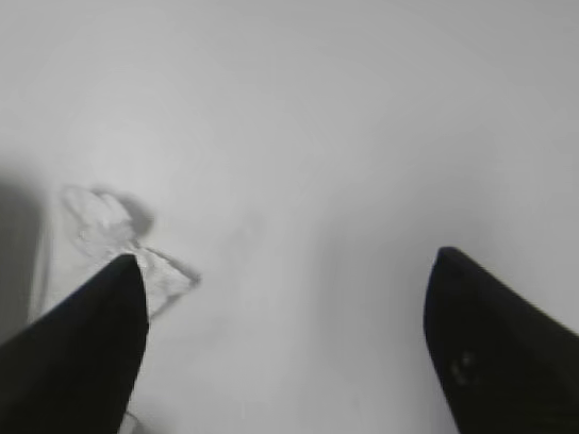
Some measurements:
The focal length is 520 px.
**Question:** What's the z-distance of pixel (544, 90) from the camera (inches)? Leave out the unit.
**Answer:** 14

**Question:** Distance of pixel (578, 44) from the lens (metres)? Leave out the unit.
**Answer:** 0.37

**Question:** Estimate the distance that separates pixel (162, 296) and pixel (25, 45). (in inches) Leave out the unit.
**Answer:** 8

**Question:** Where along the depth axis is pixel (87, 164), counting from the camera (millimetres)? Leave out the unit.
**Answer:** 358

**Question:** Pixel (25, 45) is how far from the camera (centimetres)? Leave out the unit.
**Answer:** 35

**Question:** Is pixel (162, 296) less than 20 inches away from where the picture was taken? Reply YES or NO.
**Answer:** YES

